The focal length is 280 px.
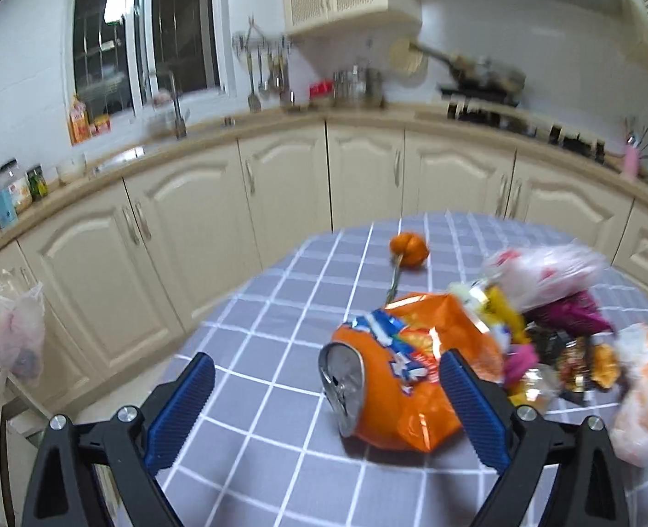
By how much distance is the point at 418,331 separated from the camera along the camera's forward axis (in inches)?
6.59

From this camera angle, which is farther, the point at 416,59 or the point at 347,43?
the point at 347,43

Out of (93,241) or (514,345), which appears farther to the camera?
(93,241)

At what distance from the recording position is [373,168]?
108.1cm

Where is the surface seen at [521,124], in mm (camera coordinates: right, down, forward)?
(640, -463, 675)

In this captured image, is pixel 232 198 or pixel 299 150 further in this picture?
pixel 299 150

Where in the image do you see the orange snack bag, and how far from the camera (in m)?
(419, 371), 0.142 m

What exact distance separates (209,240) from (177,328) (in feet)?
1.28

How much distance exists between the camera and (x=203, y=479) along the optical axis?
11.3cm

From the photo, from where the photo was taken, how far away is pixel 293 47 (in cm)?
141.5

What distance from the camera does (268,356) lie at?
19.2cm

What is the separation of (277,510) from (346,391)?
3.02 inches

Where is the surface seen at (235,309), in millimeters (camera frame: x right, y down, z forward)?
(-78, 40, 237)

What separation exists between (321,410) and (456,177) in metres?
0.90

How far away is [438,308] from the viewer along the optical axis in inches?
6.67

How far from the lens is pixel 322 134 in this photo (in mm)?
1175

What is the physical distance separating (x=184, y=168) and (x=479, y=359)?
0.96 m

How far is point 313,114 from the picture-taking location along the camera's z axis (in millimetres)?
1131
